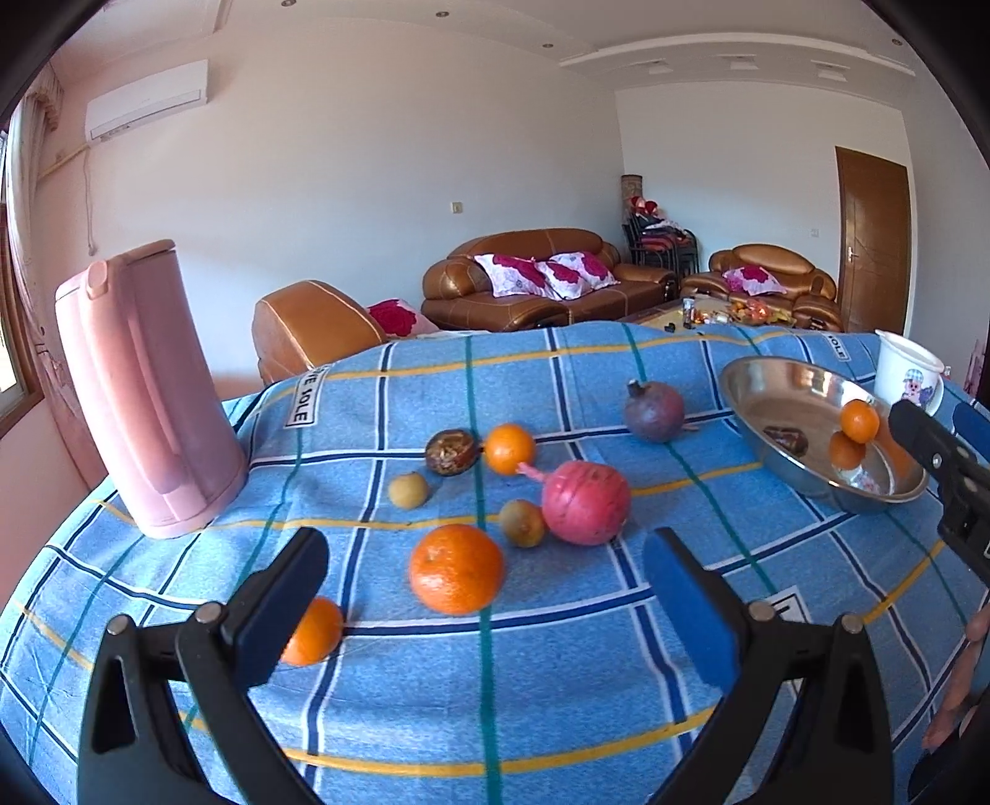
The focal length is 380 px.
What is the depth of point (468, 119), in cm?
228.4
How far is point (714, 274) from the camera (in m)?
2.91
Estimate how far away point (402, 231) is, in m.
2.33
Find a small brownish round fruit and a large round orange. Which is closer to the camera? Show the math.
Small brownish round fruit: pixel (521, 524), depth ≈ 20.8 cm
Large round orange: pixel (456, 578), depth ≈ 16.2 cm
Depths: 16.2 < 20.8
Closer to the camera: large round orange
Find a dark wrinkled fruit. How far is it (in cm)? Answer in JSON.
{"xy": [450, 452], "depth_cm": 27.7}
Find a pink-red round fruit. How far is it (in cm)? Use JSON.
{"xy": [586, 503], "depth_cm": 18.6}
